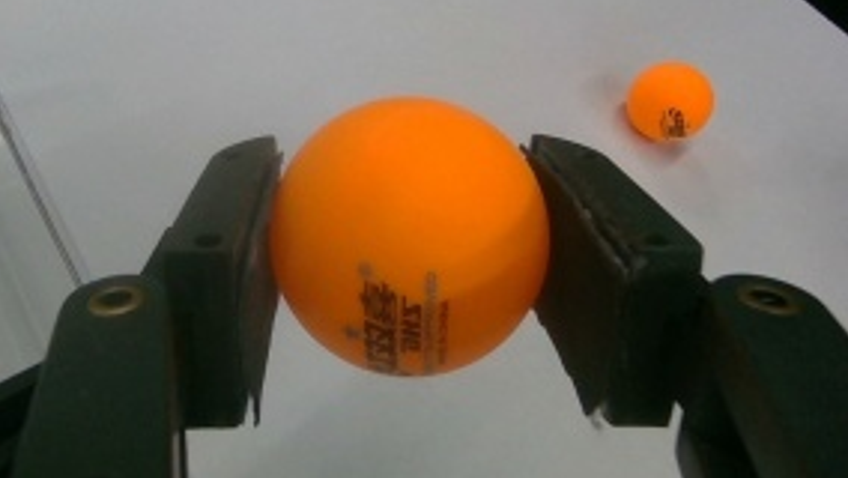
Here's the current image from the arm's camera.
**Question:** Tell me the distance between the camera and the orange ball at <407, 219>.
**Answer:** 0.069 m

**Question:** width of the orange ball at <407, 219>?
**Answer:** 0.035 m

